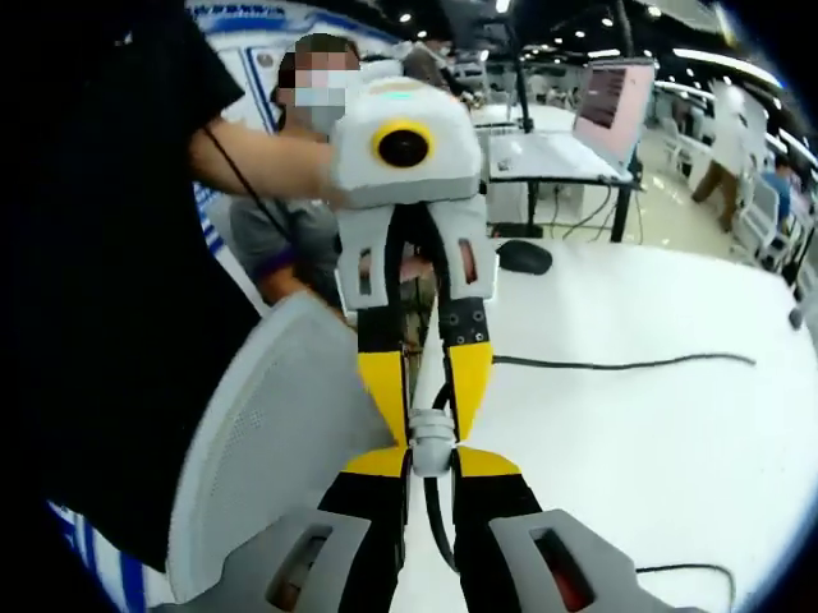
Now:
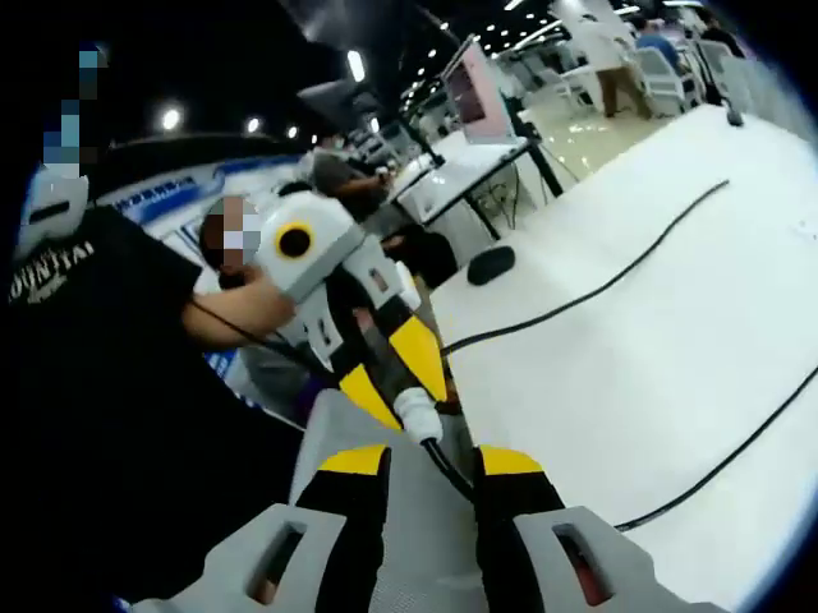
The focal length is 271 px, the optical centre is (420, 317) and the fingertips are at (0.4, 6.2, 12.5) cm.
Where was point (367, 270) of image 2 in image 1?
[459, 235]
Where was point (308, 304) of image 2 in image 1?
[361, 219]
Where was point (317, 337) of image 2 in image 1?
[352, 269]
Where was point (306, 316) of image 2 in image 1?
[349, 231]
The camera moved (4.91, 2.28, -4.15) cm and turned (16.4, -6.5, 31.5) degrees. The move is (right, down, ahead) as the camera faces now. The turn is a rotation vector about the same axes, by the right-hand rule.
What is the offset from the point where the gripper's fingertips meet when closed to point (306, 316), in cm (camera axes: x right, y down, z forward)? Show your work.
In image 1: (349, 231)
Lens distortion: small
Without the rotation = (349, 231) rotated by (-16.4, 6.5, -31.5) degrees = (369, 347)
Shift in x = 369 - 306 = 63 px
Pixels from centre = 369 - 420 = -51 px
Depth = (focal length * move right - pixels from centre * move ahead) / shift = (271 * 4.91 - (-51) * (-4.15)) / 63 = (1330.61 - 211.65) / 63 = 1118.96 / 63 = 17.8 cm
Right of the camera ~ -8.1 cm
Down from the camera ~ -0.1 cm
From the fingertips = (right, down, depth) - fingertips = (-8.1, -0.1, 17.8) - (0.4, 6.2, 12.5) = (-8.5, -6.3, 5.3) cm
Between the fingers? no
